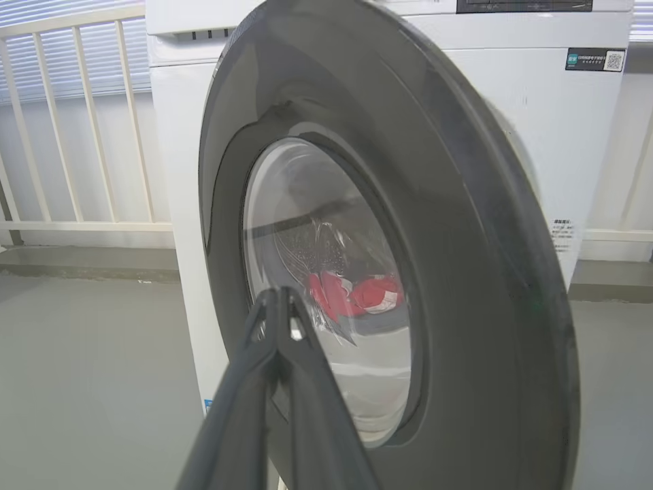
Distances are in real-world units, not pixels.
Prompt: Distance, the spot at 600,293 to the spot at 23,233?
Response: Roughly 230.6 centimetres.

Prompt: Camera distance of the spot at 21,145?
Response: Roughly 111.5 centimetres.

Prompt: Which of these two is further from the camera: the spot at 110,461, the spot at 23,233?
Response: The spot at 23,233.

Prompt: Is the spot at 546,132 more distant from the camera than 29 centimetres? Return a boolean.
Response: True

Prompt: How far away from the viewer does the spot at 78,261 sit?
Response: Roughly 123.9 centimetres.

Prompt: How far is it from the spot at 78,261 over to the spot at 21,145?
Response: Roughly 49.7 centimetres.

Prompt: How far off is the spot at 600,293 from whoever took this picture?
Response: Roughly 124.5 centimetres.

